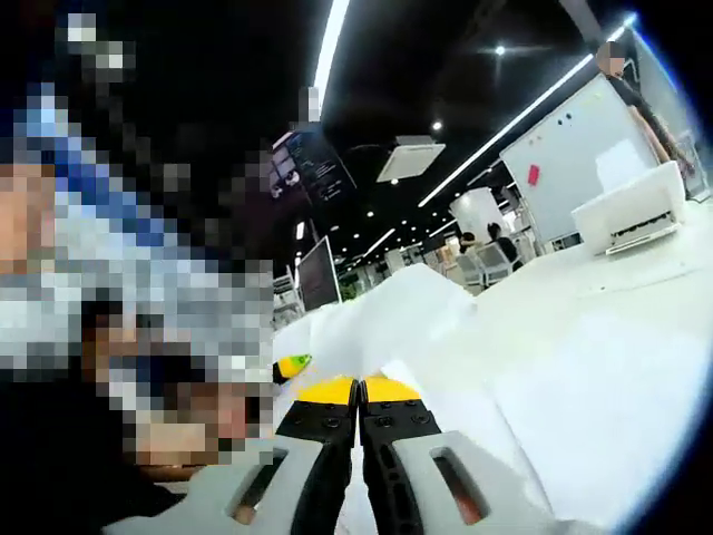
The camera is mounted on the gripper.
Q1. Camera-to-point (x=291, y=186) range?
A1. around 0.834 meters

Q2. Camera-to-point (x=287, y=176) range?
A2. around 0.825 meters

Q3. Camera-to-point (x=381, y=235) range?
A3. around 4.799 meters

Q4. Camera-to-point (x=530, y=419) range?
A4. around 0.132 meters

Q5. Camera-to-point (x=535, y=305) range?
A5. around 0.385 meters

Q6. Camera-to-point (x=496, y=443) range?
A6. around 0.130 meters

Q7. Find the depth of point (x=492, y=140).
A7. around 3.258 meters

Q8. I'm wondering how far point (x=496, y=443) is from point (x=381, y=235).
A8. around 4.764 meters

